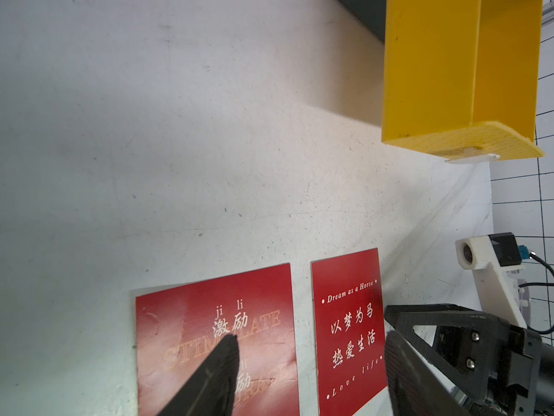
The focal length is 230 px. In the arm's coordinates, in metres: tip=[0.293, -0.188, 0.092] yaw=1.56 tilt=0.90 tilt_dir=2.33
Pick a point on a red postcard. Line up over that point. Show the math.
Red postcard: at (185, 317)
Spot straight below the gripper: (228, 302)
Offset right in the image ≈ -0.025 m
Offset up in the image ≈ -0.004 m
Image right, in the arm's axes = (cos(yaw), sin(yaw)) = (cos(1.56), sin(1.56)) = (0.011, 1.000)
Image up, in the arm's axes = (-sin(yaw), cos(yaw)) = (-1.000, 0.011)
Move = offset right × image right + offset up × image up = -0.025 × (0.011, 1.000) + (-0.004) × (-1.000, 0.011) = (0.004, -0.025) m
Goal = tip + move = (0.293, -0.188) + (0.004, -0.025) = (0.297, -0.213) m
Distance to move = √(0.004² + (-0.025)²) = 0.025 m
Lined up to begin with (within 0.02 m)? 0.025 ≥ 0.02, so no
